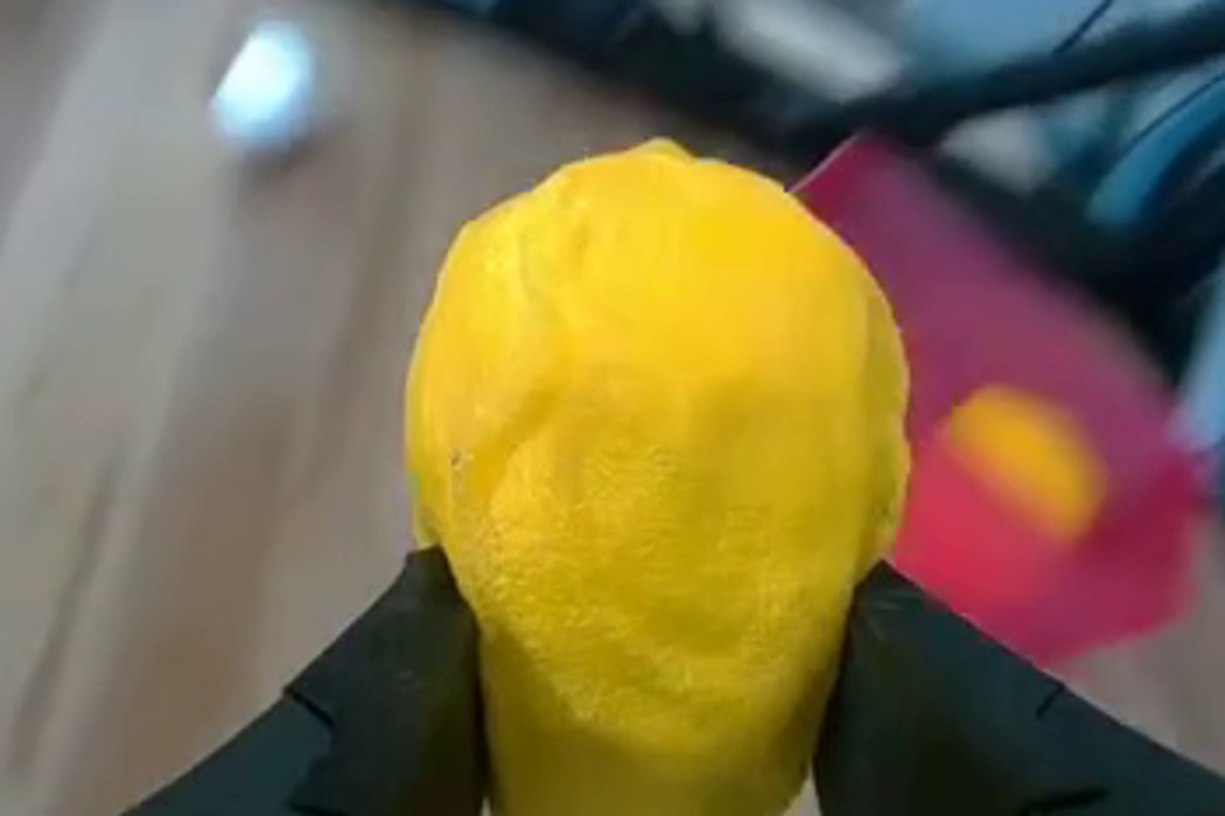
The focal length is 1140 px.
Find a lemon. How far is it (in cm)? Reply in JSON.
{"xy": [659, 362], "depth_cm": 8.7}
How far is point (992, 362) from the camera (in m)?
0.45
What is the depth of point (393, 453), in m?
0.34
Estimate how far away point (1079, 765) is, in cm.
6.4
